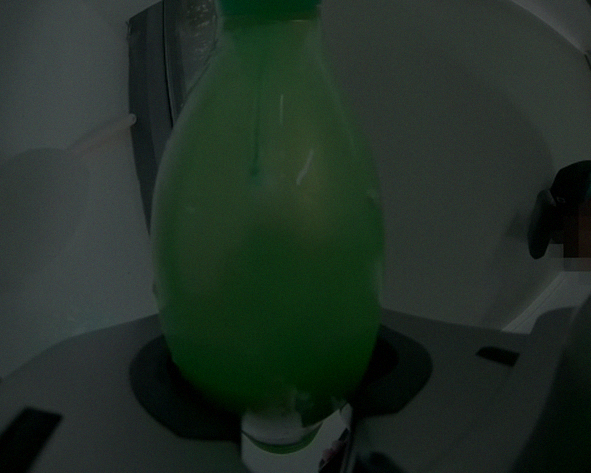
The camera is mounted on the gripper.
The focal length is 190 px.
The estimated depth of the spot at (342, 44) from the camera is 0.16 m.
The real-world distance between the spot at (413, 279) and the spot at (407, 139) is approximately 0.17 m.
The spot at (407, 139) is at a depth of 0.18 m.
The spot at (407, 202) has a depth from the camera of 0.20 m.
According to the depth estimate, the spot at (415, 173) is 0.19 m from the camera.
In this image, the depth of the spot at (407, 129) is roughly 0.18 m.
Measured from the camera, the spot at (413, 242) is 0.20 m away.
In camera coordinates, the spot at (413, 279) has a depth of 0.22 m.
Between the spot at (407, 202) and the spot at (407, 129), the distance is 0.08 m.
